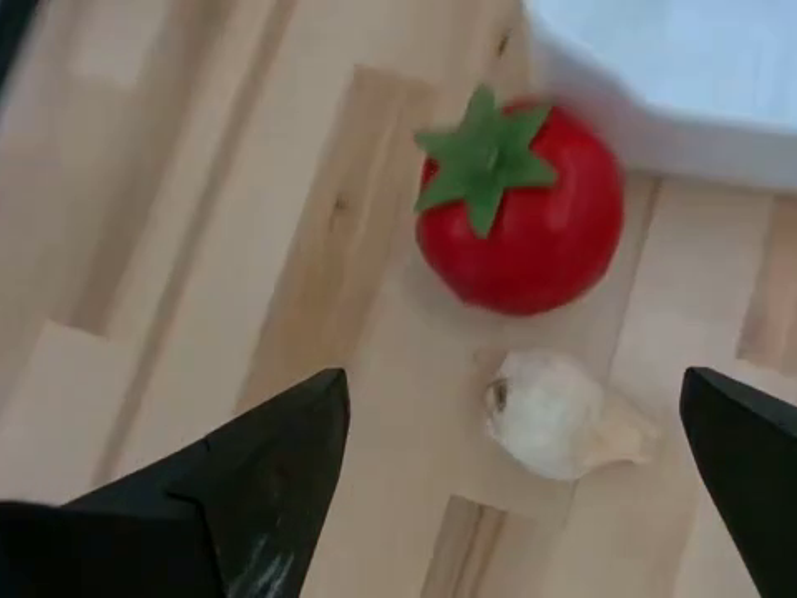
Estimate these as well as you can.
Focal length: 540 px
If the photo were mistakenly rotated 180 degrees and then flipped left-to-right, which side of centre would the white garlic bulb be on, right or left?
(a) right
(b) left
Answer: a
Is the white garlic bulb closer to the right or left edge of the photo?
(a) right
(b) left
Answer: a
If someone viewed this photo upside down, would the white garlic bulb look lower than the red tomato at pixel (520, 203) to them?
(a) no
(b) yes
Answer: a
